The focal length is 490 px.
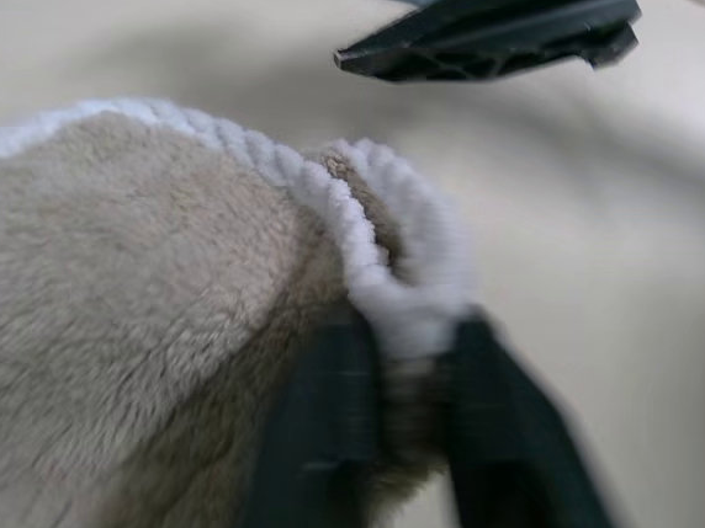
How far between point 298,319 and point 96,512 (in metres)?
0.045

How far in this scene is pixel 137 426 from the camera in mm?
81

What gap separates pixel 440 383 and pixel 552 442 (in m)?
0.017

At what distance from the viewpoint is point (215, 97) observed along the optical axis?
0.627 ft

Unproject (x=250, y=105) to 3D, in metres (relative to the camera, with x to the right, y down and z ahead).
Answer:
(-0.041, -0.064, 0.193)

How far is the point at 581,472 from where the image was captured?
0.064 meters

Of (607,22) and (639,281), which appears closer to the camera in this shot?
(607,22)

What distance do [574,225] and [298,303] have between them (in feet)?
0.539

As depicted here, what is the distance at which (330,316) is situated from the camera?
7.6 cm

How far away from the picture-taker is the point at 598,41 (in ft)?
0.423

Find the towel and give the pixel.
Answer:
(138, 288)

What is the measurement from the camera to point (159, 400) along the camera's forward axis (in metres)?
0.083

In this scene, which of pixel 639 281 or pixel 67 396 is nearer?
pixel 67 396

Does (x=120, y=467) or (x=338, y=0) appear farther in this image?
(x=338, y=0)

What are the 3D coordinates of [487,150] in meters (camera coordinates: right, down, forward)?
(0.064, -0.054, 0.231)

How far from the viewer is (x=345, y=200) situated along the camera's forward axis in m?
0.102

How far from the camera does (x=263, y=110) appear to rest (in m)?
0.193

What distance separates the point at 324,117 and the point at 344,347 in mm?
156
